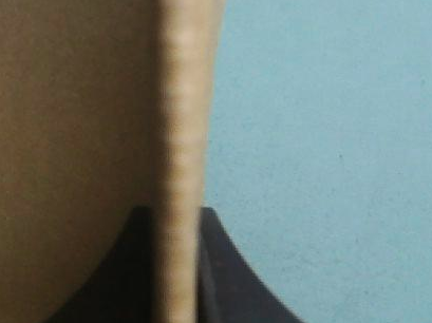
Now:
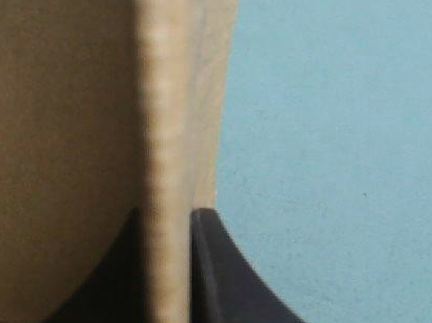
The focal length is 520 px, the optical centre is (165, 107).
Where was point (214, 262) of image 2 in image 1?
on the gripper
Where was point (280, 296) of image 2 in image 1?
[259, 261]
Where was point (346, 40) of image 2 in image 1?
[319, 3]
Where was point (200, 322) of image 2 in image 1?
on the gripper
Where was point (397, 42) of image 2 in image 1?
[370, 2]
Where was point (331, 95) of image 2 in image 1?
[304, 59]
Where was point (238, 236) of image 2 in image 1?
[215, 205]
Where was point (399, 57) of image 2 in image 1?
[372, 17]
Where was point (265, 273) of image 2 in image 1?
[244, 240]
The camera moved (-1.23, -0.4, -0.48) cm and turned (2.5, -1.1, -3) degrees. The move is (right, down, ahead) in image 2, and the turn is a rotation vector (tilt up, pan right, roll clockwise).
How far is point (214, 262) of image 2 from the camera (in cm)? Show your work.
Same point in image 1: it moves with the camera, so can't triangulate
Depth by eye: about 9.2 cm
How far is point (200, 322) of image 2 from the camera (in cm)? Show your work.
Same point in image 1: it moves with the camera, so can't triangulate
Depth by eye: about 8.5 cm
